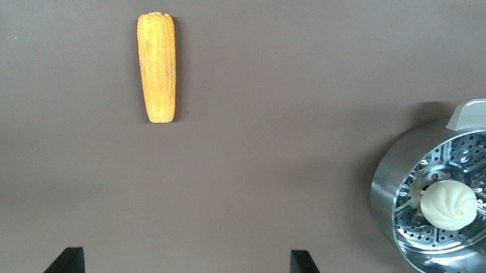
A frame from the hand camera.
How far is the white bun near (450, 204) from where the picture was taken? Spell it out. Fifty-three centimetres
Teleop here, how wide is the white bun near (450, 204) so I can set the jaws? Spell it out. Eight centimetres
